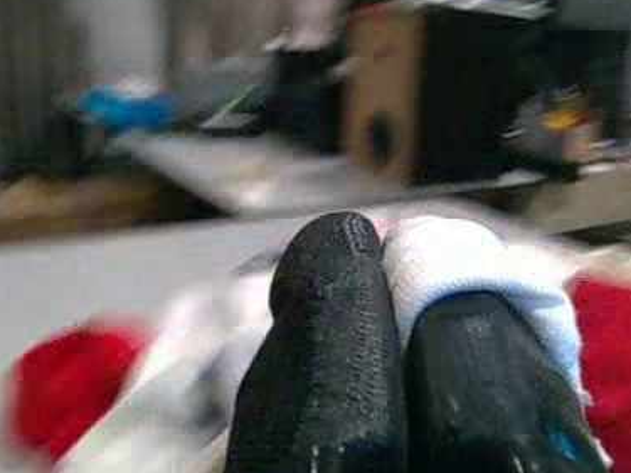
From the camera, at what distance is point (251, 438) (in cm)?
6.2

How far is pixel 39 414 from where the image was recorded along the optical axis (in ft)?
1.676

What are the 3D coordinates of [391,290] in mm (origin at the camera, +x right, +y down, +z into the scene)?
(9, 6, 78)

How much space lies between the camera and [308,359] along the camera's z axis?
0.212ft

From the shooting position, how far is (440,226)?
8.6 cm

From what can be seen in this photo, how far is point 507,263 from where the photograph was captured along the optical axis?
0.079 metres

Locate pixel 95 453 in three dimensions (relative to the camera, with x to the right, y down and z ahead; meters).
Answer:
(-0.120, 0.118, 0.379)

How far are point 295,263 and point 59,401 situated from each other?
485 mm

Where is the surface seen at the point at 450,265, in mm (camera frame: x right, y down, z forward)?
(15, 3, 78)

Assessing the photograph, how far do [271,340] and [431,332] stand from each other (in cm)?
1.7

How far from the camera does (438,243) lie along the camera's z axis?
0.082 m

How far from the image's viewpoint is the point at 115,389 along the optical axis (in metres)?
0.514

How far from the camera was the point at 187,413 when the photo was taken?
1.347ft

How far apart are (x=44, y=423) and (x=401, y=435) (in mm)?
503

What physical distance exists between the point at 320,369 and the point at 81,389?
19.59 inches

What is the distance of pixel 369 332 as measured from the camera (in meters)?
0.067
